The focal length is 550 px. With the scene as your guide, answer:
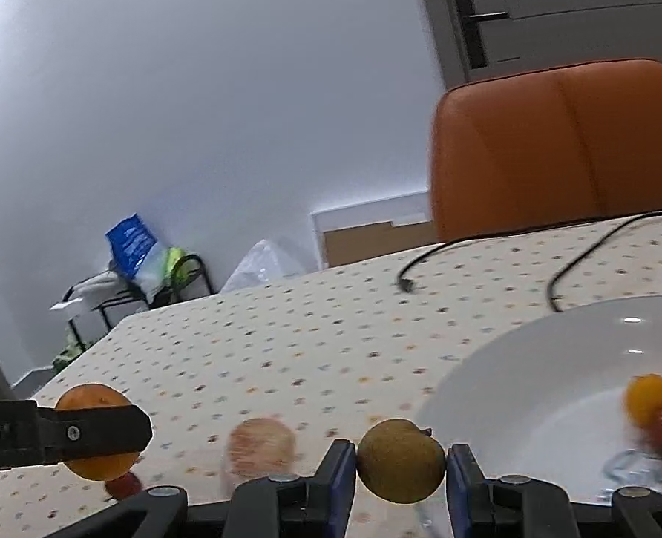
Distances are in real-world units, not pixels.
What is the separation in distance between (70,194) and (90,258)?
0.955 ft

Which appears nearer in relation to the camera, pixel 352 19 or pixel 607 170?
pixel 607 170

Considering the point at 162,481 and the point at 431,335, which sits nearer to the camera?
the point at 162,481

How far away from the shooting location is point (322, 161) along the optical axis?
1.817 metres

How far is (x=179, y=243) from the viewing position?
208.3 cm

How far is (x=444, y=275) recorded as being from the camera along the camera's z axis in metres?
0.492

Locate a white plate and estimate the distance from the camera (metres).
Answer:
(545, 381), 0.264 metres

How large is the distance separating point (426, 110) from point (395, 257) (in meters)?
1.217

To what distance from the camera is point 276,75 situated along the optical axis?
5.762ft

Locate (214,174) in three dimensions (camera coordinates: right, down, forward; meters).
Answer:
(-0.421, -0.339, 1.944)

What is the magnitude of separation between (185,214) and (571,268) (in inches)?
70.09

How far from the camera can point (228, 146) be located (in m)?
1.893

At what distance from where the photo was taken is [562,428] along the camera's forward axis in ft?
0.798

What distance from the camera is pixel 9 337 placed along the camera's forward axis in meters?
2.575

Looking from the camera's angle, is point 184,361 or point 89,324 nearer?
point 184,361

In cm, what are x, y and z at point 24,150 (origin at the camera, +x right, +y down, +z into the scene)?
(-136.7, -54.6, 215.3)

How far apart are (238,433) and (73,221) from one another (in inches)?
86.27

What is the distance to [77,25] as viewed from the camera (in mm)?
1877
